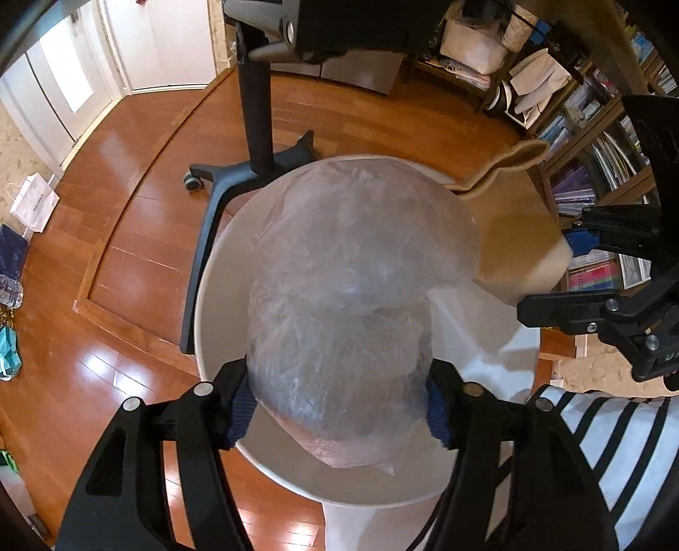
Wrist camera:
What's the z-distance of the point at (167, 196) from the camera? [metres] Close to 0.58 m.
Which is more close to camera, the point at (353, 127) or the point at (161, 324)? The point at (161, 324), I think.
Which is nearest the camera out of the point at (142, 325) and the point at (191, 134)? Should be the point at (142, 325).
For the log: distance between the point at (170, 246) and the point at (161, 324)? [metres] About 0.19 m apart.
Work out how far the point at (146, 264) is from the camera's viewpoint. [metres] It's 0.52 m away.
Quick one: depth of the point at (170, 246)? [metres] It's about 0.54 m away.
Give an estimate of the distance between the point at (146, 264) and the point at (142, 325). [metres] approx 0.15 m
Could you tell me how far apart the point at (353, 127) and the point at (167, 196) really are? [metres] About 0.61 m.
